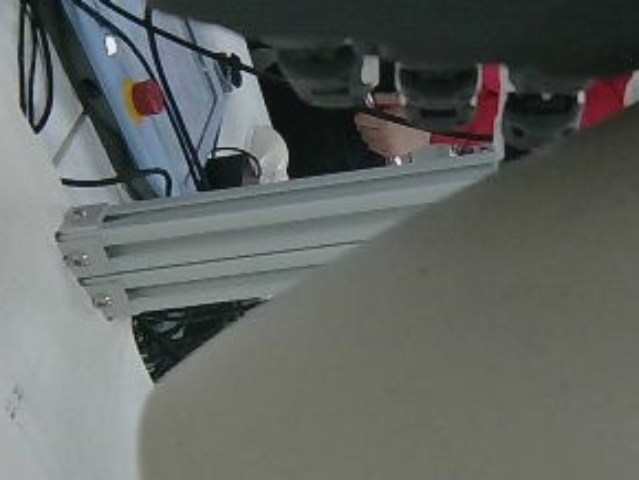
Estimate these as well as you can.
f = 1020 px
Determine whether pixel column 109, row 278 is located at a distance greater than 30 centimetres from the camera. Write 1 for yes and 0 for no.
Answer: 1
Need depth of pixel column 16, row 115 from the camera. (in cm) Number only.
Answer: 59
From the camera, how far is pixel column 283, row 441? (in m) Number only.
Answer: 0.13
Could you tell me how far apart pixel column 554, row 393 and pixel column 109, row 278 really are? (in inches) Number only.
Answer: 21
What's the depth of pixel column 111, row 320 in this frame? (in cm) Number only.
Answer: 66
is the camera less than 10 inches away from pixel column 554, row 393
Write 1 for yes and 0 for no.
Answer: 1
